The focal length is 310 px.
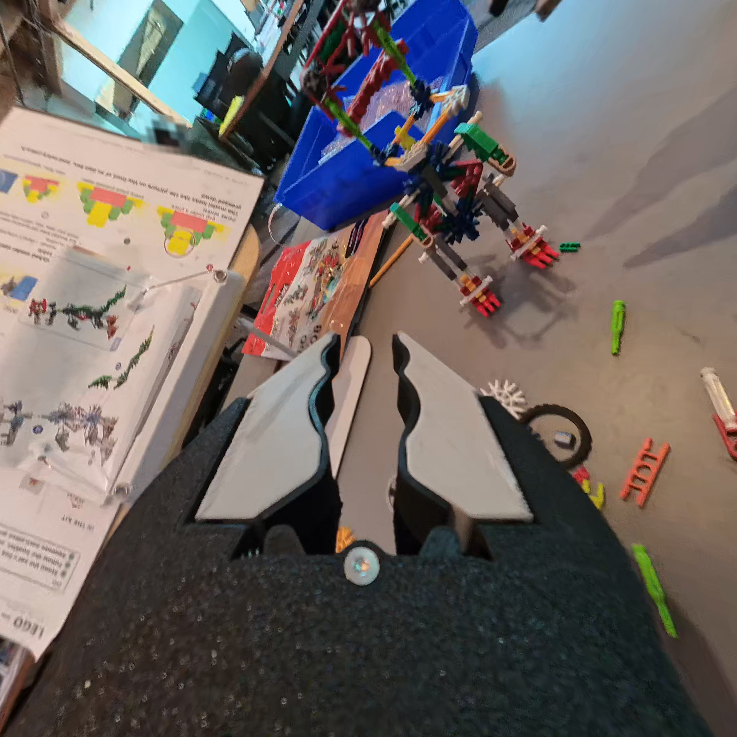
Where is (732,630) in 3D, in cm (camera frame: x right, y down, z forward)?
(16.2, 11.6, 13.8)

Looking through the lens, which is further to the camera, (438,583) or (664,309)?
(664,309)

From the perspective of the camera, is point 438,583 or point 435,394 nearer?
point 438,583

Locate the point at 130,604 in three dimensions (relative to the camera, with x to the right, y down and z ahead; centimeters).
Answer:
(-3.9, 3.8, 5.0)

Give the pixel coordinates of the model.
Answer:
(458, 199)

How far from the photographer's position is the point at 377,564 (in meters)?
0.052

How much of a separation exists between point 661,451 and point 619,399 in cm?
3.6

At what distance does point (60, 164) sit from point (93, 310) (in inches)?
6.69

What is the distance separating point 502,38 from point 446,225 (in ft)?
1.281

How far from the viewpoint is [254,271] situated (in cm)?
29.9

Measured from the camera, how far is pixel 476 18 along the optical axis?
73.59 inches

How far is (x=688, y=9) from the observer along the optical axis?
25.1 cm

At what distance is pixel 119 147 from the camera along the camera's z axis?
12.31 inches

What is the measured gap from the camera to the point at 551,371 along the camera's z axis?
227 millimetres

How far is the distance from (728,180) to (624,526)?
0.224 m

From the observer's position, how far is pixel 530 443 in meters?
0.079

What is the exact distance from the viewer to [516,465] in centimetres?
7.3

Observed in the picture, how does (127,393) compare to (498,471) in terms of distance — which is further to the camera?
(127,393)
